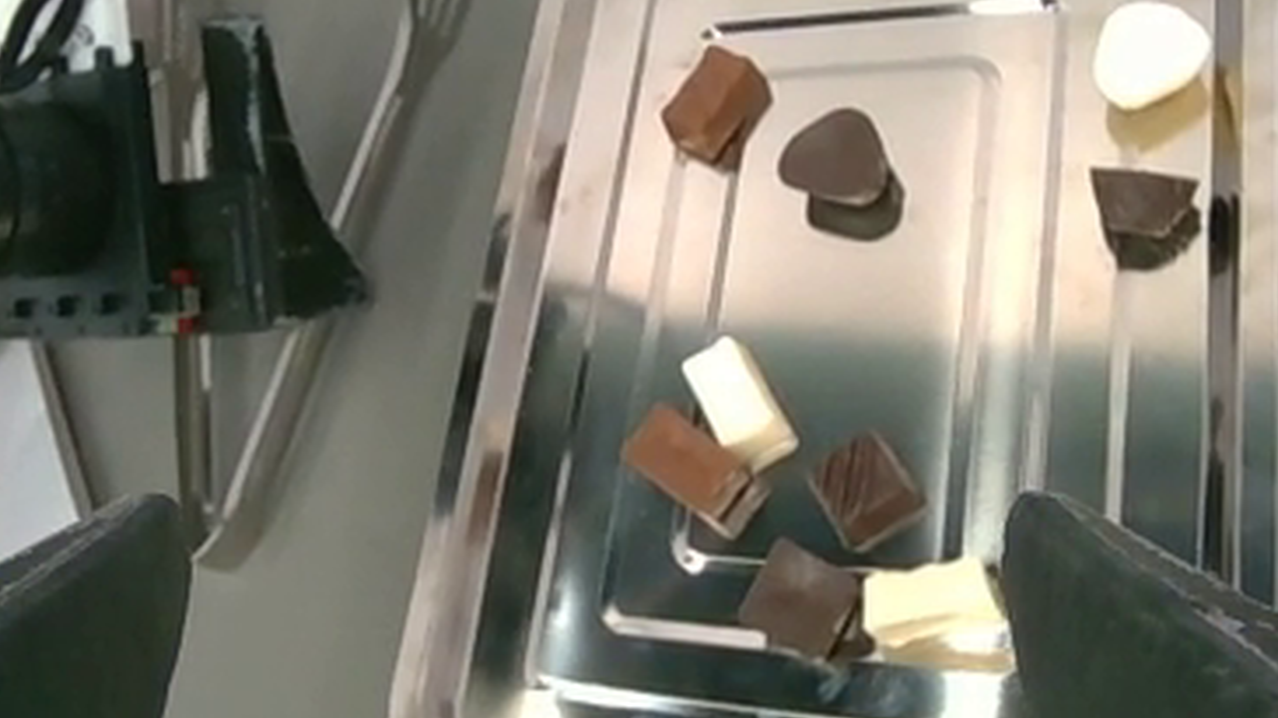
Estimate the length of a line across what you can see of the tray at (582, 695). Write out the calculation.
True size ~ 26.0 cm
Opposite edges: (490, 253), (1276, 395)
Apparent size = sqrt((1276 - 490)**2 + (395 - 253)**2) = 799 px
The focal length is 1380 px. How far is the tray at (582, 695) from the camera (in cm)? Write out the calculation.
Depth = focal length * true size / apparent size = 1380 * 26.0 / 799 = 44.9 cm
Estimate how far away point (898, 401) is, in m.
0.42
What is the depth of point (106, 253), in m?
0.43
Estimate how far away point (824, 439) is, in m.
0.43
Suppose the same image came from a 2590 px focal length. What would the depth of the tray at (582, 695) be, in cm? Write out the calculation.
Depth = focal length * true size / apparent size = 2590 * 26.0 / 799 = 84.3 cm
